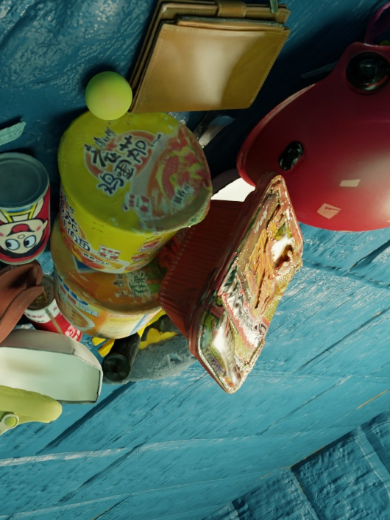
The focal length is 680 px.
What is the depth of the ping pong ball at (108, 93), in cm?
57.3
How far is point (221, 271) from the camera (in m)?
0.609
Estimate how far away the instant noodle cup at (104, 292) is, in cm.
72.3
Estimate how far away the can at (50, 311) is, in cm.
83.6
